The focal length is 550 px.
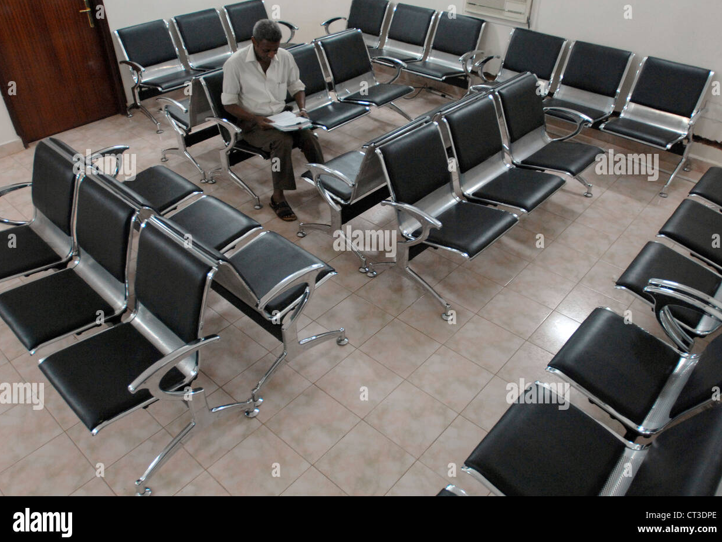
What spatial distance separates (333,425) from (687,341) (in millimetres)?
1788

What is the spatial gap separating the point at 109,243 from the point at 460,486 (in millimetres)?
2021

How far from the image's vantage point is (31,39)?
4987 mm

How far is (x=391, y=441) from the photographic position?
2.68m

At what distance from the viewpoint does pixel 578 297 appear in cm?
354

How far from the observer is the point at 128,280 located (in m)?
2.72

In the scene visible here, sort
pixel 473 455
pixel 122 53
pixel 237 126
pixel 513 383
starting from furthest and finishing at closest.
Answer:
pixel 122 53 → pixel 237 126 → pixel 513 383 → pixel 473 455

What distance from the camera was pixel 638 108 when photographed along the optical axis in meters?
4.88

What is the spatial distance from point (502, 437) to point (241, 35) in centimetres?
546

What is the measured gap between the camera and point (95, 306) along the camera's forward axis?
2.69 metres

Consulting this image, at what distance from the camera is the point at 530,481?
1994mm

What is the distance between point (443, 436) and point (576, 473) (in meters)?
0.77

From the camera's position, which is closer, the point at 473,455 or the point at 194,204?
the point at 473,455

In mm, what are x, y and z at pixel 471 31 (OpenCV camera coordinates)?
(1151, -2484, 5679)

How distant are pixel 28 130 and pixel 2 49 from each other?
73 cm

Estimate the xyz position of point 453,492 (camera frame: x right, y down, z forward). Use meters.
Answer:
(0.33, 0.78, 1.94)

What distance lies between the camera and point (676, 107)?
182 inches

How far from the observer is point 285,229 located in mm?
4144

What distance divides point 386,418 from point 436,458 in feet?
1.06

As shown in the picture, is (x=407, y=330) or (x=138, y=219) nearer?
(x=138, y=219)

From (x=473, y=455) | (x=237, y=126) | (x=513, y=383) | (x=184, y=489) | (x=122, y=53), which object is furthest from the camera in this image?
(x=122, y=53)

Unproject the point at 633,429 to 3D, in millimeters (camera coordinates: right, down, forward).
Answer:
(1115, 647, 2236)
